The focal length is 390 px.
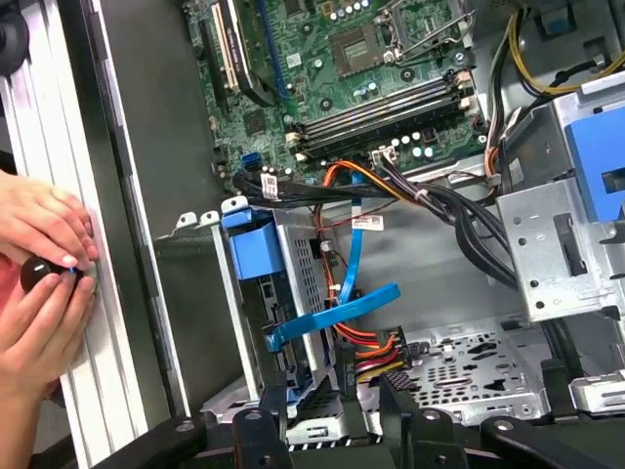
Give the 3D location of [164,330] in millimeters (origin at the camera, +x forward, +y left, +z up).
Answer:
(232, 87, -55)

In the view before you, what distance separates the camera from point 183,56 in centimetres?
37.4

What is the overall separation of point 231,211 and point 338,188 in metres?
0.10

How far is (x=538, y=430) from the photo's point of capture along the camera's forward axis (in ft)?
0.34

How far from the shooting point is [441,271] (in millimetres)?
346

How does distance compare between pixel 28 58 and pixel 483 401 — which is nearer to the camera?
pixel 483 401

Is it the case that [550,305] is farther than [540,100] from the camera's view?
No

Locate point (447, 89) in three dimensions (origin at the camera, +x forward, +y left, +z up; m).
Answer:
(0.317, -0.113, 0.123)

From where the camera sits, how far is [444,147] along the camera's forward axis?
0.33 metres

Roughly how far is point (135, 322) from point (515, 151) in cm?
26.6

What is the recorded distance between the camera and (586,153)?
16.5 cm

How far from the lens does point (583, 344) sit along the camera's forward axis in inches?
8.14

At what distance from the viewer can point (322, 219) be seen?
0.33 meters

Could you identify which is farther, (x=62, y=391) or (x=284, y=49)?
(x=62, y=391)

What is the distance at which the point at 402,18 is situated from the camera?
1.099 ft

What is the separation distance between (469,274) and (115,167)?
0.29 metres

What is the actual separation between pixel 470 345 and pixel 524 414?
0.437 feet
